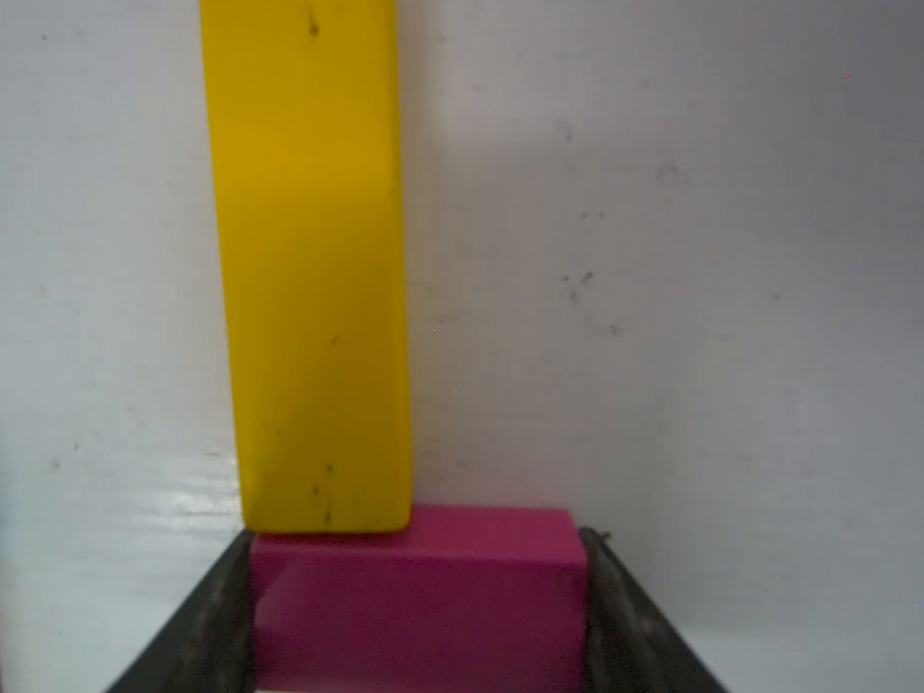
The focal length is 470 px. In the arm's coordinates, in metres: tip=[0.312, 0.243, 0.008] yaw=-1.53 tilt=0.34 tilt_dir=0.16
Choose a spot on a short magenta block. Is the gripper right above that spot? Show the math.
Short magenta block: pixel (419, 601)
Going straight down, the gripper lands at: (431, 559)
Error right in the picture: about -0.002 m
Error up in the picture: about 0.004 m
Picture right, in the arm's axes = (cos(yaw), sin(yaw)) = (cos(-1.53), sin(-1.53)) = (0.041, -0.999)
Picture up, in the arm's axes = (-sin(yaw), cos(yaw)) = (0.999, 0.041)
Move = error right * picture right + error up * picture up = -0.002 * (0.041, -0.999) + 0.004 * (0.999, 0.041) = (0.004, 0.002) m
Target = tip + move = (0.312, 0.243) + (0.004, 0.002) = (0.316, 0.245) m
Length of the move = sqrt(0.004^2 + 0.002^2) = 0.004 m
Lined up (within 0.02 m)? 0.004 < 0.02, so yes
